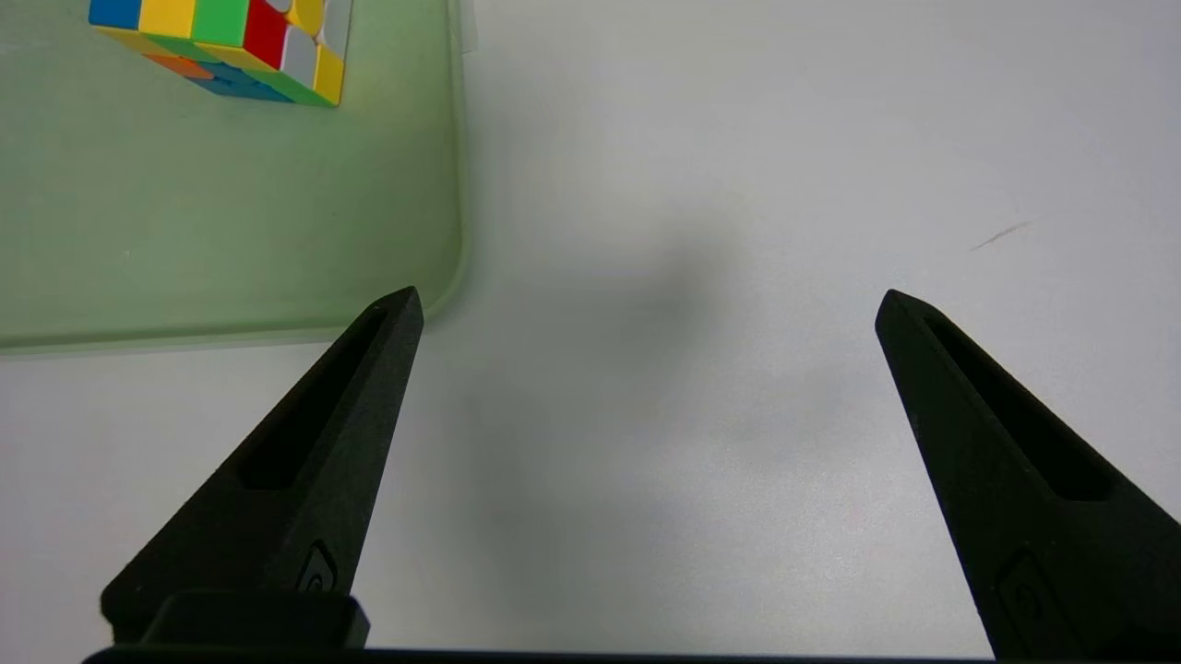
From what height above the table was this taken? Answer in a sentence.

The lens's height over the table is 23.6 centimetres.

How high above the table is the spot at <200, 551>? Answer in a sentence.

The spot at <200, 551> is 17.6 centimetres above the table.

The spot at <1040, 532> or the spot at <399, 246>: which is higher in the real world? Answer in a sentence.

Of the spot at <1040, 532> and the spot at <399, 246>, the spot at <1040, 532> is higher.

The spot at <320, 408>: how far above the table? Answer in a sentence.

Measured up from the table, the spot at <320, 408> is at 15.2 centimetres.

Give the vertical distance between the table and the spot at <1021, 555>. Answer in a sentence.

The spot at <1021, 555> is 15.7 centimetres above the table.

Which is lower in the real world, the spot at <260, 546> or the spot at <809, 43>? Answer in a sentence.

The one that's lower is the spot at <809, 43>.

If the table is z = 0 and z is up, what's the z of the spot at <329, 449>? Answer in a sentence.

Measured up from the table, the spot at <329, 449> is at 16.1 centimetres.

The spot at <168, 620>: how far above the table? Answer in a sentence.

Relative to the table, the height of the spot at <168, 620> is 18.6 centimetres.

